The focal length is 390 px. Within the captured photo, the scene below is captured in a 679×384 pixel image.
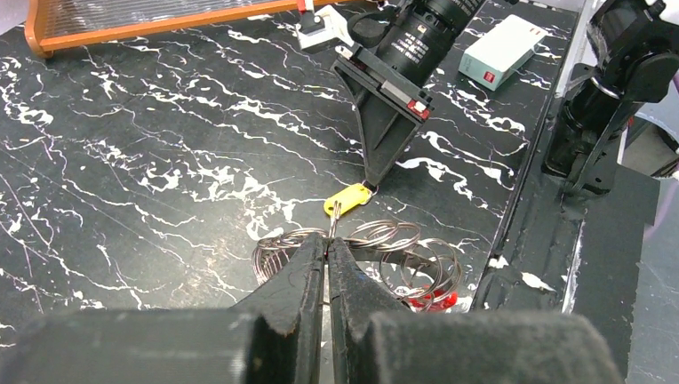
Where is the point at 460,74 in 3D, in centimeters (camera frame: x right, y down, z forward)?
(15.7, -15.3, 50.3)

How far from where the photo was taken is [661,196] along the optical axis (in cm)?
40.5

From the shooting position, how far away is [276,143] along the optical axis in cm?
43.0

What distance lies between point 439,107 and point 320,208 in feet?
0.662

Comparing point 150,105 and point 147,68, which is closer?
point 150,105

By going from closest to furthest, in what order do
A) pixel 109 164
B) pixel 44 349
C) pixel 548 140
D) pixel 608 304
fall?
pixel 44 349 → pixel 608 304 → pixel 109 164 → pixel 548 140

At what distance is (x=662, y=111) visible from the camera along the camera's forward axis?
475 mm

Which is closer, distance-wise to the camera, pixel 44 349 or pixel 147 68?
pixel 44 349

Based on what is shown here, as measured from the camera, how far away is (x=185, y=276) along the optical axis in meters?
0.341

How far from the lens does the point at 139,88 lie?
18.64 inches

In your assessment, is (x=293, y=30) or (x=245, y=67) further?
(x=293, y=30)

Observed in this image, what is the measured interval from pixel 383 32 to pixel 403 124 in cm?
8.7

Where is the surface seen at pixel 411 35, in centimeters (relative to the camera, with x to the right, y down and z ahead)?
(6.2, -13.5, 33.3)

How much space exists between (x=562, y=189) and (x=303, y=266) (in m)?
0.391

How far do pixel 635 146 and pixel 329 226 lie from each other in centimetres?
37.2

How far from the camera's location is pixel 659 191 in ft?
1.334

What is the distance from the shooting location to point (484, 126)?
45.3 cm

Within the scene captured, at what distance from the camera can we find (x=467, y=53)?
0.478 metres

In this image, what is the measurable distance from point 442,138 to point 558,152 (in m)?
0.125

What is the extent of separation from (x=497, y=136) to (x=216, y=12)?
404 millimetres

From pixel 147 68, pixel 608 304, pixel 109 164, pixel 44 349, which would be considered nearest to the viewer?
pixel 44 349

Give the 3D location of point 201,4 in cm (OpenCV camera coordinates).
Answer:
(-20.5, -27.9, 56.5)

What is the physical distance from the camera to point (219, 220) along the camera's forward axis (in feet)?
1.225
